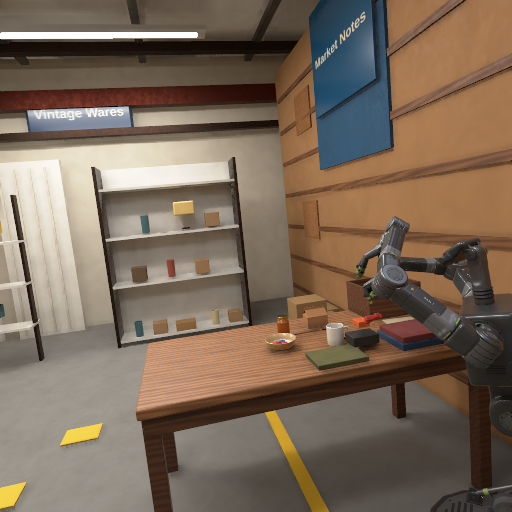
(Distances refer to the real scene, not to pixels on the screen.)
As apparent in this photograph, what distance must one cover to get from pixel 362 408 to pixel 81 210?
487.2cm

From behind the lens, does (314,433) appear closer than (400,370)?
No

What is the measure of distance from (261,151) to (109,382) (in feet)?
13.74

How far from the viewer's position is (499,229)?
2171 mm

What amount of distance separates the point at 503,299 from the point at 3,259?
6266 millimetres

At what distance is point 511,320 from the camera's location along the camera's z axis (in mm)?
1175

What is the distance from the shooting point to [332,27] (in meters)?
3.69

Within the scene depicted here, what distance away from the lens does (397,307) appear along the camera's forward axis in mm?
2342

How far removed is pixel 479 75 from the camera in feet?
7.06

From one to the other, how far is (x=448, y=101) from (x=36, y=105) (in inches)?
208.00

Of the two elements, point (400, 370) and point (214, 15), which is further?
point (214, 15)

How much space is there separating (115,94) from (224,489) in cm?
529.9

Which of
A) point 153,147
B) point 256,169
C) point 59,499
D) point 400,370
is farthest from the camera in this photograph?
point 256,169

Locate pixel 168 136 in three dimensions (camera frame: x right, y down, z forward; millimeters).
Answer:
(-1370, -1871, 5908)

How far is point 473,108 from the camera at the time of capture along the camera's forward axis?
7.369ft

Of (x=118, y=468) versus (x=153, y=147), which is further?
(x=153, y=147)

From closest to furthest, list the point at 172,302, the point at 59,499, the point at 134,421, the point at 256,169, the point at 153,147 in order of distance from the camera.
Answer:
the point at 59,499
the point at 134,421
the point at 172,302
the point at 153,147
the point at 256,169

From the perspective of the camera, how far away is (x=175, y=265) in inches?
203.74

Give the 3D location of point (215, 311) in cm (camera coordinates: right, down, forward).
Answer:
(-54.3, 74.3, 505.5)

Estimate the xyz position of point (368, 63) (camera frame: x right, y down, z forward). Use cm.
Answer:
(93.9, -160.6, 314.8)

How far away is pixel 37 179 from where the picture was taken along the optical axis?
540.9cm

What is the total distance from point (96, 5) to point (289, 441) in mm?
4844

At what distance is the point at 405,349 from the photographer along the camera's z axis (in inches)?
71.47
